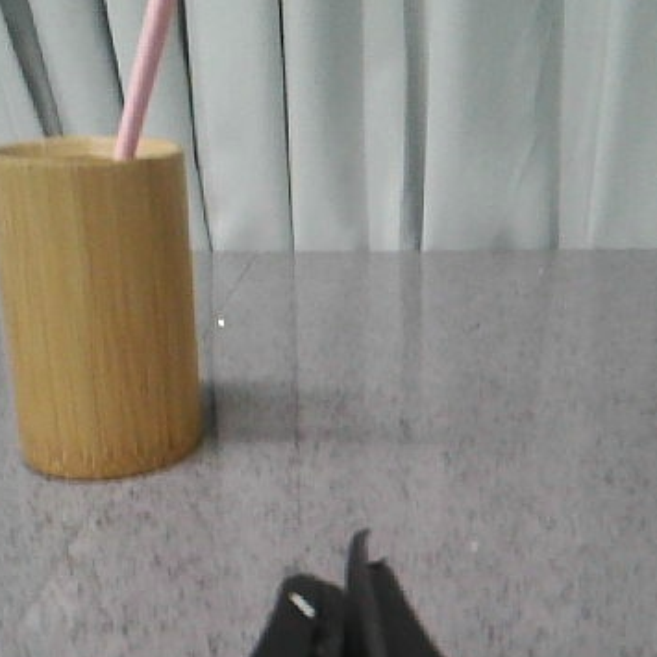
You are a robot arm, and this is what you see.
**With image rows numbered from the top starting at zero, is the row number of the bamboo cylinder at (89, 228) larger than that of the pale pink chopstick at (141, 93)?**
Yes.

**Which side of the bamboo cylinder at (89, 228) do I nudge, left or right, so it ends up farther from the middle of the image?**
Right.

